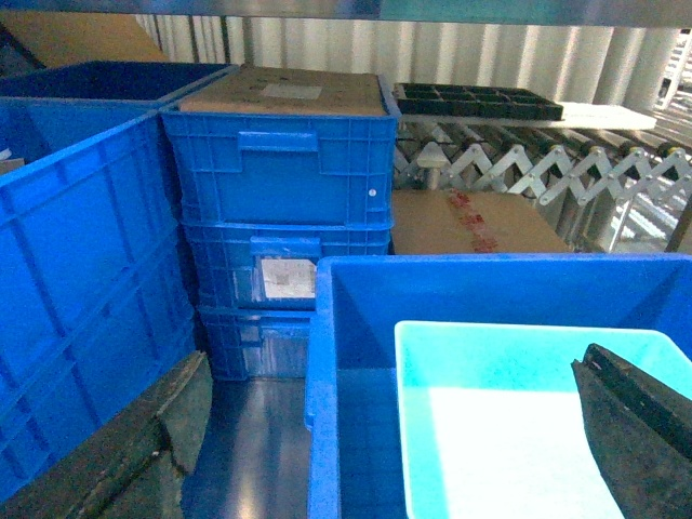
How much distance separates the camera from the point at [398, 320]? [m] Approx. 0.567 metres
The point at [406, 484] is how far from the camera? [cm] Approx. 34.2 centimetres
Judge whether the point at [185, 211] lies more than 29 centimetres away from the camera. Yes
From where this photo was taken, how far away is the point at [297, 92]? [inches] Approx. 29.1 inches
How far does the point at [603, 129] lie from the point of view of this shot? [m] Approx. 1.330 metres
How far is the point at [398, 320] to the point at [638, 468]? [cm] Approx. 48.6 centimetres
